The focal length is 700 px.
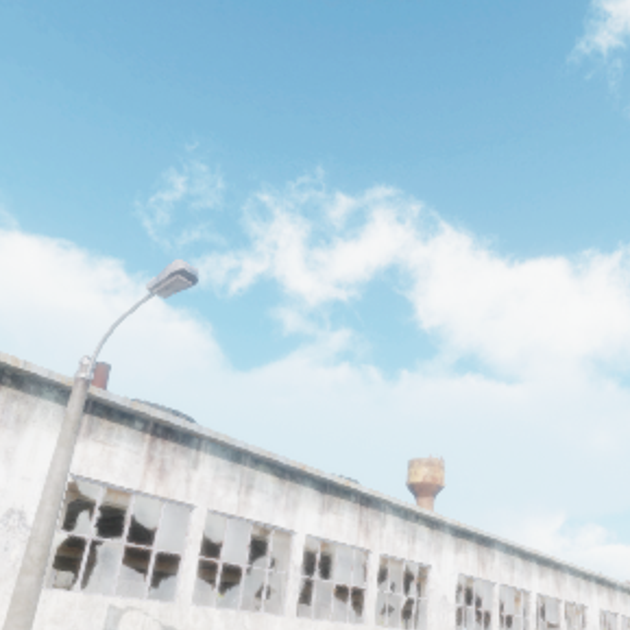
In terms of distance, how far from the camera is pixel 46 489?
12.6m

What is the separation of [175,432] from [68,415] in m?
7.29

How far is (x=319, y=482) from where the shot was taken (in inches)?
946

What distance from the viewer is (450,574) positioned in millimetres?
28711

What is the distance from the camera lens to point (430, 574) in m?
27.8

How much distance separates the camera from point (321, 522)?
23.7 metres

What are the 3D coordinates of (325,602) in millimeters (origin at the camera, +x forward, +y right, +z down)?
(48741, 1039, 20588)

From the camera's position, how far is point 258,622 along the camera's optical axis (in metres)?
20.7

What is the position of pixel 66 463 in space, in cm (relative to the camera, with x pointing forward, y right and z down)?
(1281, -404, 261)

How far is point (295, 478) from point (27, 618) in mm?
12249

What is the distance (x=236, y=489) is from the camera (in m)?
21.3

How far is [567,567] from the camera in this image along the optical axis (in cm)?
3800

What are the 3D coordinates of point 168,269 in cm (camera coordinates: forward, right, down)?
(1281, -232, -69)

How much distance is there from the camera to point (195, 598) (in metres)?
50.4

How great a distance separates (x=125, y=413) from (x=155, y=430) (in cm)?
99
